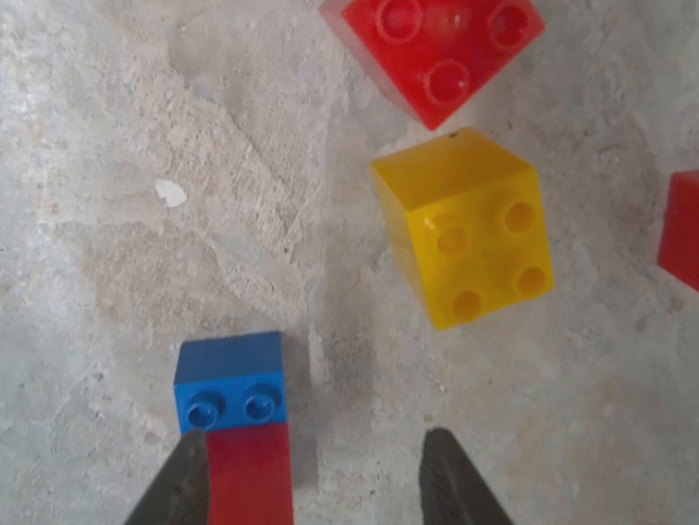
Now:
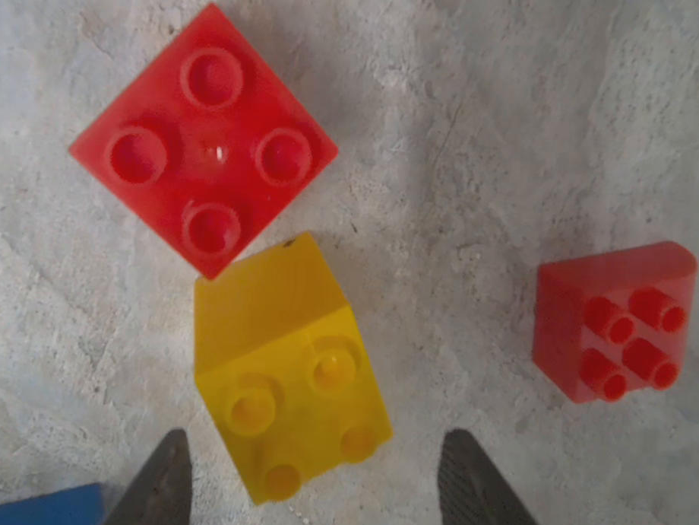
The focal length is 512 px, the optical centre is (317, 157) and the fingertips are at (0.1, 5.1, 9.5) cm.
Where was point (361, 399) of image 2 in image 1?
[539, 244]
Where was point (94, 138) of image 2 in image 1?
[367, 1]
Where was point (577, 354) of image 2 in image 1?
out of view
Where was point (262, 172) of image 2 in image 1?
[491, 37]
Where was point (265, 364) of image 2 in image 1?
[465, 207]
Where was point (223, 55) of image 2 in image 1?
out of view
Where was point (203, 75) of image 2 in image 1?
out of view
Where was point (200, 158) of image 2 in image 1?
[440, 24]
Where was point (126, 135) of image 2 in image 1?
out of view
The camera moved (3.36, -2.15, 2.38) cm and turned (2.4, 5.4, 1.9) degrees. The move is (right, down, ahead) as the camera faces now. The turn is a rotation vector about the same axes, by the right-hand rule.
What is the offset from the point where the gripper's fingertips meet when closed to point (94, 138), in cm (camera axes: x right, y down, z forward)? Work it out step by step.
Same point in image 1: (367, 1)
Lens distortion: small
Without the rotation = (367, 1) rotated by (-2.4, -5.4, -1.9) degrees = (314, 24)
Parallax in x = 314 - 94 = 220 px
Pixels from centre = 314 - 317 = -3 px
Depth = (focal length * move right - pixels from centre * move ahead) / parallax = (512 * 3.36 - (-3) * 2.38) / 220 = (1720.32 - (-7.14)) / 220 = 1727.46 / 220 = 7.9 cm
Right of the camera = (x - centre x) * depth / focal length = (94 - 317) * 7.9 / 512 = -3.4 cm
Down from the camera = (y - centre y) * depth / focal length = (138 - 157) * 7.9 / 512 = -0.3 cm
From the fingertips = (right, down, depth) - fingertips = (-3.4, -0.3, 7.9) - (0.1, 5.1, 9.5) = (-3.5, -5.4, -1.6) cm
Between the fingers? no
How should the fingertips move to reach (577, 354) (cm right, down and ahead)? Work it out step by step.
Same point in image 1: out of view, so can't triangulate
Estimated depth ≈ 14.0 cm
Right of the camera ≈ 7.1 cm
Down from the camera ≈ 5.0 cm
From the fingertips = (right, down, depth) - fingertips = (7.1, 5.0, 14.0) - (0.1, 5.1, 9.5) = (7.0, -0.1, 4.5) cm
Between the fingers? no
